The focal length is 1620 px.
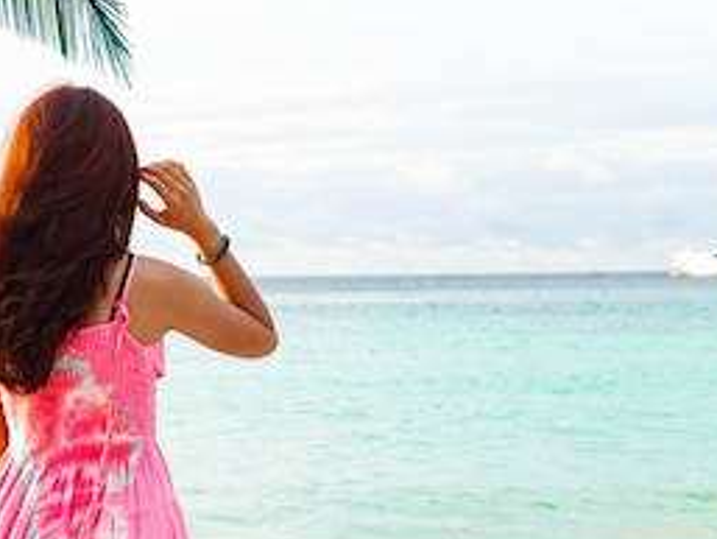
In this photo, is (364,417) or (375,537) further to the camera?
(364,417)

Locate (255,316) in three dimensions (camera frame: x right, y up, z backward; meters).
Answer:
(-0.17, -0.08, -2.67)

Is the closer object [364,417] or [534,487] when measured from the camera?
[534,487]

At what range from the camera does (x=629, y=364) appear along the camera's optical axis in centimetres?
2814

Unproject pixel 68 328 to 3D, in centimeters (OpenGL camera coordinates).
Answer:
(-46, -9, -253)

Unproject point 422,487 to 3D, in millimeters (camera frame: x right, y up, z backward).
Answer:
(533, -1818, -13612)

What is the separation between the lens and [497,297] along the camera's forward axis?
222ft

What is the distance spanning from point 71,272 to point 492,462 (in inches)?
513

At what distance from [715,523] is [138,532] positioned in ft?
32.4

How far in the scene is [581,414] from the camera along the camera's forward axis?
65.1ft

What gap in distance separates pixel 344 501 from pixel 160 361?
33.3ft

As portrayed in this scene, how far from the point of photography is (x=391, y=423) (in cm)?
1881

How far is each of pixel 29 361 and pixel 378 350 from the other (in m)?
30.0

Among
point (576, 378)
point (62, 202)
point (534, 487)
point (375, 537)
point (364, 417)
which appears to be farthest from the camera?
point (576, 378)

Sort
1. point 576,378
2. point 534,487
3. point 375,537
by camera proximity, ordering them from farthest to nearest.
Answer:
point 576,378 → point 534,487 → point 375,537

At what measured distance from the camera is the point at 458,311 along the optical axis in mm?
52559

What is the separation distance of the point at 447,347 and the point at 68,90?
1222 inches

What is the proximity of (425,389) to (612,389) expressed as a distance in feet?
8.68

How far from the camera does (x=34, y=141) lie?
8.05 feet

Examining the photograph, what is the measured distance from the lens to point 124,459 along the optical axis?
262 cm

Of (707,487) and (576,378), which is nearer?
(707,487)

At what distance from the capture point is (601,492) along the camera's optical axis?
13.3 metres

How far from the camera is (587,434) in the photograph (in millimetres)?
17757
